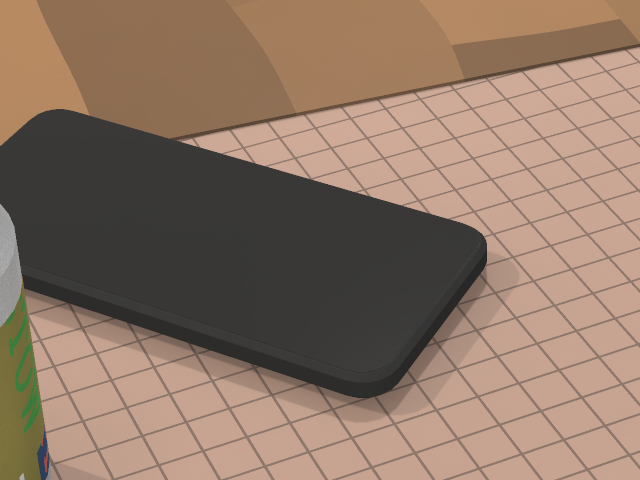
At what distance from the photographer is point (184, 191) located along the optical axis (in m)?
0.58

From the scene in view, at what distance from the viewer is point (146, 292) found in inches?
21.30

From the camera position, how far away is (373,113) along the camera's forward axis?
621 mm

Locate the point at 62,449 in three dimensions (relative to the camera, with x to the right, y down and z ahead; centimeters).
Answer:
(-6.3, 5.2, 50.8)

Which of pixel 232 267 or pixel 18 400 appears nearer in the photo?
pixel 18 400

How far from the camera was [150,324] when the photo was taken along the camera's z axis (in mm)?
538

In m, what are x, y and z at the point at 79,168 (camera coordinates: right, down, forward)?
(-0.068, -0.020, 0.587)

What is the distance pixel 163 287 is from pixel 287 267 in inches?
1.31

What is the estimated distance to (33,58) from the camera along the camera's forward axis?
649mm

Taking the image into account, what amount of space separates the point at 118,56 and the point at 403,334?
171mm

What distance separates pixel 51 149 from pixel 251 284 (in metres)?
0.09

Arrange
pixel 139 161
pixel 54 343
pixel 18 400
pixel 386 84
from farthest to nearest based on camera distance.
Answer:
pixel 386 84
pixel 139 161
pixel 54 343
pixel 18 400

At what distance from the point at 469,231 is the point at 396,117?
7.3cm

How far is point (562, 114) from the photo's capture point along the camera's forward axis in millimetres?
617

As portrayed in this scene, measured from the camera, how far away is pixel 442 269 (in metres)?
0.55

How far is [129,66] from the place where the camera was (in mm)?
644
